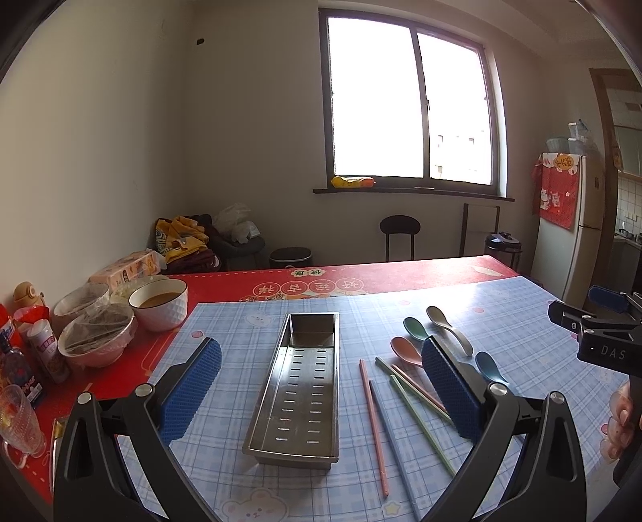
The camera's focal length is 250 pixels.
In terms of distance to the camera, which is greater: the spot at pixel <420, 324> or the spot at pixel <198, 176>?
the spot at pixel <198, 176>
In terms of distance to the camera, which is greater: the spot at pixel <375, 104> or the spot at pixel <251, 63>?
the spot at pixel <375, 104>
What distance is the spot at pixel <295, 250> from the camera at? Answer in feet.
4.6ft
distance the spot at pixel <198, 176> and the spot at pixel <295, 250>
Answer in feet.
2.4ft
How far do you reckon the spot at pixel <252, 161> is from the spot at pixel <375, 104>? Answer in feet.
2.9ft
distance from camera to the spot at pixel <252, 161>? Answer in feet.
4.2ft
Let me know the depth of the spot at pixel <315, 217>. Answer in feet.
4.7ft
